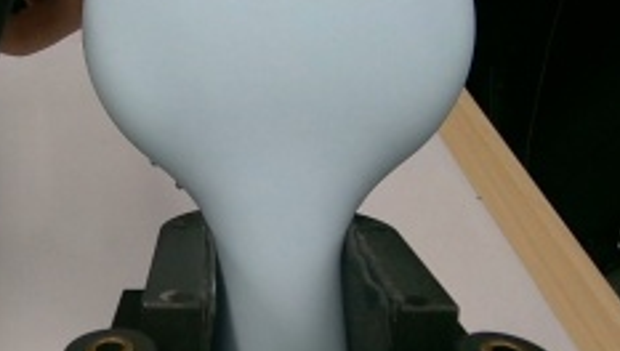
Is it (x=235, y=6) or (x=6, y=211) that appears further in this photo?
(x=6, y=211)

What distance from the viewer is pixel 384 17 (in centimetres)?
8.4

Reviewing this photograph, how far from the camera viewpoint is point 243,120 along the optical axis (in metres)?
0.08

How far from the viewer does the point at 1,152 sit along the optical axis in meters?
0.36

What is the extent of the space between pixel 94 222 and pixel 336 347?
0.970 feet

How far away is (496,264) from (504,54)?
3.665ft

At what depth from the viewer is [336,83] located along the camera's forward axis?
0.269ft

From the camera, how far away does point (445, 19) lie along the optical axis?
0.285 feet

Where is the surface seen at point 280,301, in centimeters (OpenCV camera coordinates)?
(-0.4, 1.8, 8.3)

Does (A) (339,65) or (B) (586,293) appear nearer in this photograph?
(A) (339,65)

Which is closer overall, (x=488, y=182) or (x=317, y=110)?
(x=317, y=110)

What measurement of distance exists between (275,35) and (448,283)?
0.35m

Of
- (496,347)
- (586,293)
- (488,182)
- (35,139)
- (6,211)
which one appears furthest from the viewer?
(488,182)

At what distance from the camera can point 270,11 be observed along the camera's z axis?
8.1cm

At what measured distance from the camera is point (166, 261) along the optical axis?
0.08m

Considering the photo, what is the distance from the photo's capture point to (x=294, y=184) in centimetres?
8.2

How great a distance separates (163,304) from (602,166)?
144.0cm

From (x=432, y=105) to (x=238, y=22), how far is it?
0.03 meters

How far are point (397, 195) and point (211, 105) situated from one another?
1.266 feet

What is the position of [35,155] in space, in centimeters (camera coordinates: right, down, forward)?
(-18.3, -1.4, 36.5)

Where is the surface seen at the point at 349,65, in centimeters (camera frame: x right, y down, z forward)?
(0.5, -1.5, 8.2)

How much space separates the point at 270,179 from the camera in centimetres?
8.2

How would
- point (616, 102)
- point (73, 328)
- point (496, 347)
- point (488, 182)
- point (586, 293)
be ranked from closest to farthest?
point (496, 347), point (73, 328), point (586, 293), point (488, 182), point (616, 102)
